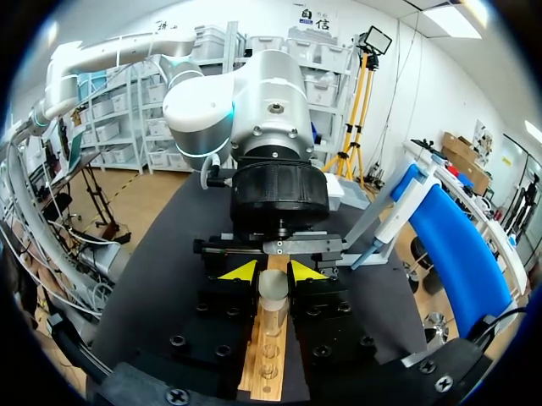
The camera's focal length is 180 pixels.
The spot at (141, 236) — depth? about 48.1 in
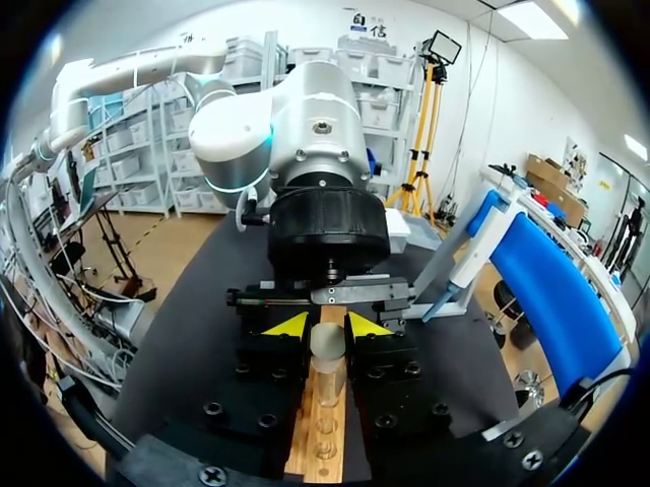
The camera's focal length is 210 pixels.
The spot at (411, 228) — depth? about 23.0 in
